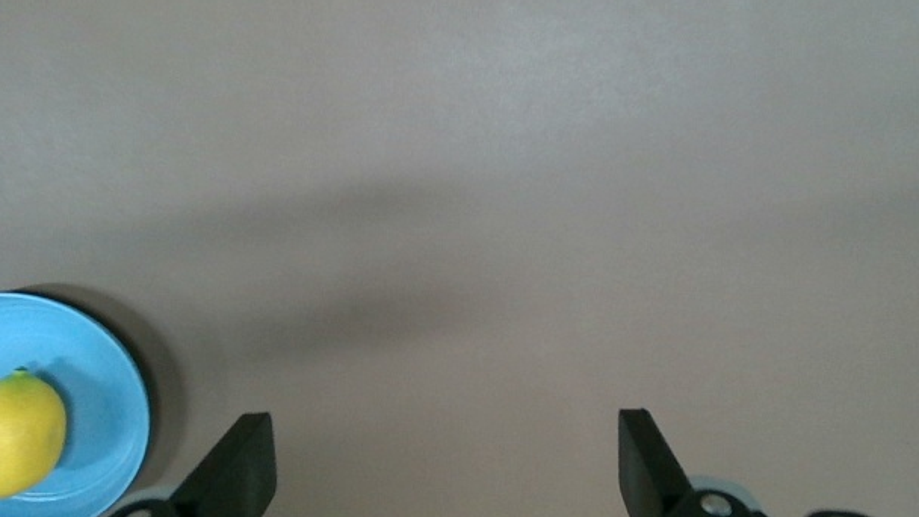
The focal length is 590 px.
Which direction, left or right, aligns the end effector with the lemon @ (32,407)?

It's left for the lemon @ (32,407).

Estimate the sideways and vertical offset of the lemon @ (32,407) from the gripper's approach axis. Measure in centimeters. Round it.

It's 33 centimeters left and 12 centimeters down in the gripper's frame.

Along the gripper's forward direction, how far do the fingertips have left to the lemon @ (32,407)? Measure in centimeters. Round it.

Looks like 26 centimeters.

